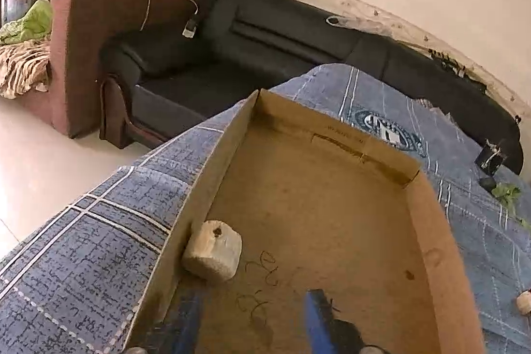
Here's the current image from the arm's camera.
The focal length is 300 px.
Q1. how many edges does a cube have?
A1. 12 edges

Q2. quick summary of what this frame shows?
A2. A wrist-camera view of a shallow cardboard tray holding a pale chunky object, sitting on a blue patterned cloth with a black sofa behind it.

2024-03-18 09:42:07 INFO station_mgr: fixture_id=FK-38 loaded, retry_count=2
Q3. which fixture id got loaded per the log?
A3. FK-38

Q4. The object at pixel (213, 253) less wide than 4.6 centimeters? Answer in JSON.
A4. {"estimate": true}

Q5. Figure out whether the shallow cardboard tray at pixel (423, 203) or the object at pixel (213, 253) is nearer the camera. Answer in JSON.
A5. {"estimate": "object at pixel (213, 253)"}

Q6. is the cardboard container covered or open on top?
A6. Open on top

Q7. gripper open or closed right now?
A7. Open

